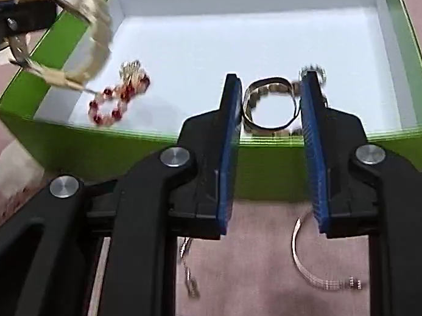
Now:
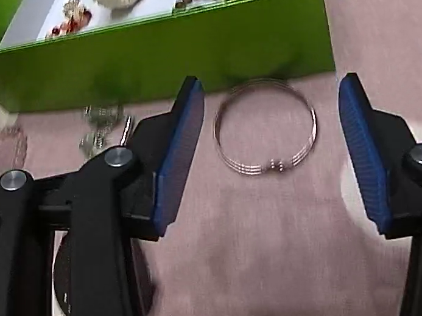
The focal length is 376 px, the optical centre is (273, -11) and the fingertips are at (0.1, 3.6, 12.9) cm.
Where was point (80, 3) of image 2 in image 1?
[141, 69]
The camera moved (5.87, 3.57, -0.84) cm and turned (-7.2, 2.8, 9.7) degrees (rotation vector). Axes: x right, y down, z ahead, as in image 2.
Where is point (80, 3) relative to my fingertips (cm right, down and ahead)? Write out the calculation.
Match in image 1: (141, 69)
Lens distortion: too large to triangulate
Depth by eye ~ 31.0 cm
Right of the camera ~ -17.6 cm
Down from the camera ~ 1.3 cm
Offset = (right, down, depth) - fingertips = (-17.6, 1.3, 31.0) - (0.1, 3.6, 12.9) = (-17.7, -2.3, 18.1) cm
Between the fingers? no
